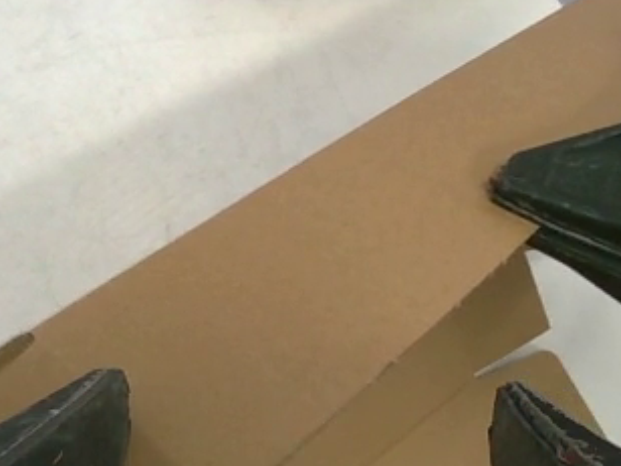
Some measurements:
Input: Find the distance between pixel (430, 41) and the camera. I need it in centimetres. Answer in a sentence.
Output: In camera coordinates, pixel (430, 41) has a depth of 52.7 centimetres.
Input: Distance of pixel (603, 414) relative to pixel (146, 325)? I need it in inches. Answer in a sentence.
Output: The actual distance between pixel (146, 325) and pixel (603, 414) is close to 16.2 inches.
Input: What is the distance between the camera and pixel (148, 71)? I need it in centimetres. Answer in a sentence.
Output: From the viewpoint of this photo, pixel (148, 71) is 41.6 centimetres away.
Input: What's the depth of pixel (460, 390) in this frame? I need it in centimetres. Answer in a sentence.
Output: Along the camera's viewing axis, pixel (460, 390) is 44.6 centimetres out.
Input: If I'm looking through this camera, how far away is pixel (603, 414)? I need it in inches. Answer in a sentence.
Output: Looking through the camera, pixel (603, 414) is about 19.7 inches away.
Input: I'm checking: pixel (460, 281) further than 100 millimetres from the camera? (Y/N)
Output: Y.
